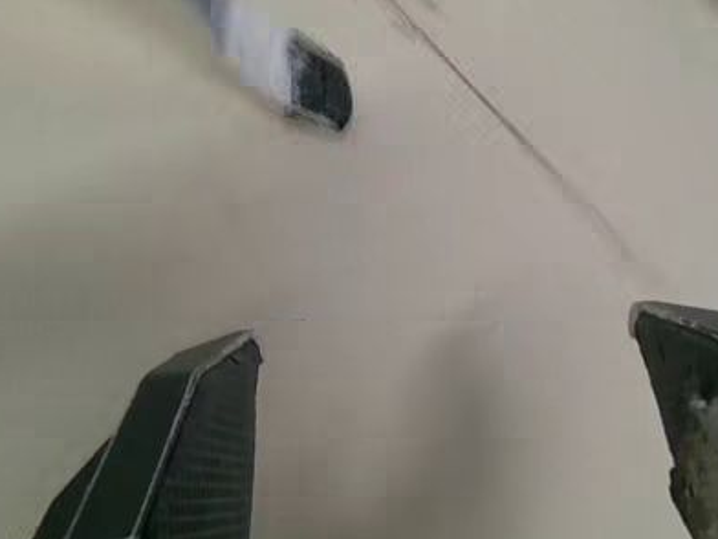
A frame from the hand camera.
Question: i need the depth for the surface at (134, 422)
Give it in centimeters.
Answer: It's 7.2 cm away.

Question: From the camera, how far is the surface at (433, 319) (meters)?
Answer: It's roughly 0.146 m from the lens.

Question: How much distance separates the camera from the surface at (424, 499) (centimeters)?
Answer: That's 12.1 cm.

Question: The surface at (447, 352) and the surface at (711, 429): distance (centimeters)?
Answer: Best guess: 7.2 cm.

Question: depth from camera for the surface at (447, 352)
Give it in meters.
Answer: Somewhere near 0.143 m.

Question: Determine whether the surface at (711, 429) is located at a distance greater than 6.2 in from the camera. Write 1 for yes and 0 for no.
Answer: 0

